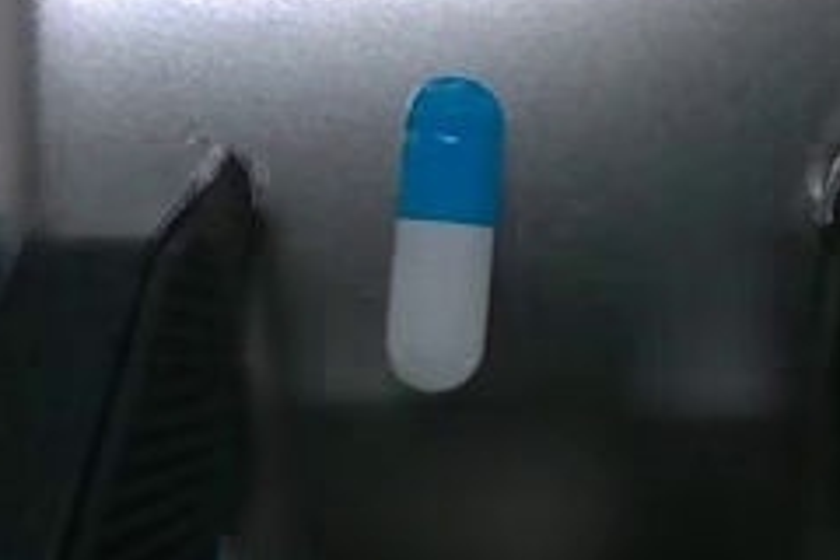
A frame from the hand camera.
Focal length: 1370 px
Need the blue-white capsule at <456, 124>'s length. Measure in inches.

Around 0.9 inches.

